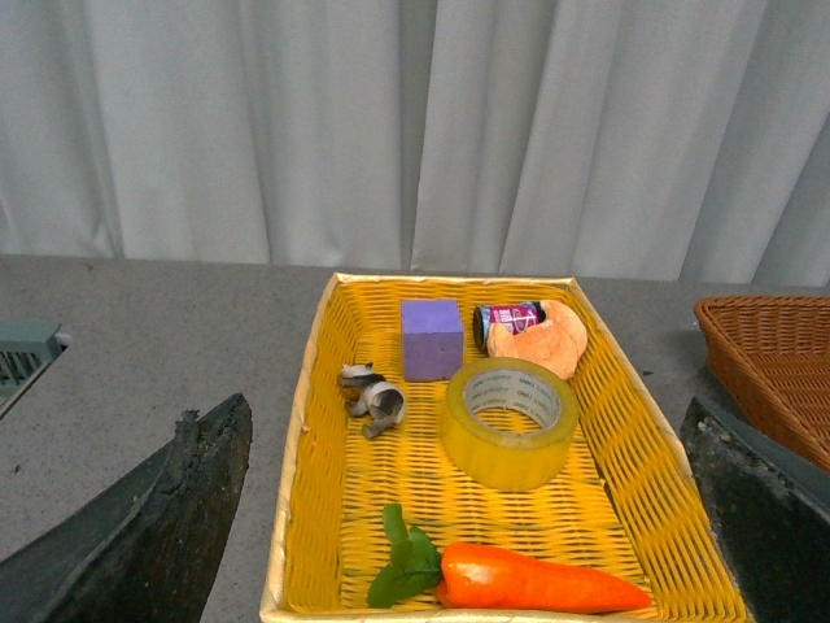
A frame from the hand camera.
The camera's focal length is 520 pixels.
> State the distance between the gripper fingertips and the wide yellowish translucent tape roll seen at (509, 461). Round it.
Around 32 cm, I'd say.
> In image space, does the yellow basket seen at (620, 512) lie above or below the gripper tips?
The yellow basket seen at (620, 512) appears below the gripper tips in the photo.
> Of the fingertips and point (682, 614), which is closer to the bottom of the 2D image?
Point (682, 614) is closer to the bottom edge than the fingertips.
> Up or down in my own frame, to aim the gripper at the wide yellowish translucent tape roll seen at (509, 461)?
It's down.
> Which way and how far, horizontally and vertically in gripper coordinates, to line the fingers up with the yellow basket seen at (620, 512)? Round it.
It's 15 cm to the right and 26 cm down.
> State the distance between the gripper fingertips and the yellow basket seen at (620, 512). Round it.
Around 36 cm, I'd say.
